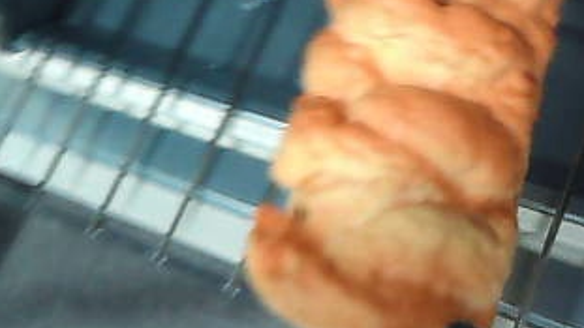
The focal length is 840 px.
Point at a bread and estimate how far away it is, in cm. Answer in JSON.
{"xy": [400, 164], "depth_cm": 18.1}
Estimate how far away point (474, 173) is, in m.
0.177
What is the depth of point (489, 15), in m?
0.190
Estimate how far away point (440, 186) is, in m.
0.178
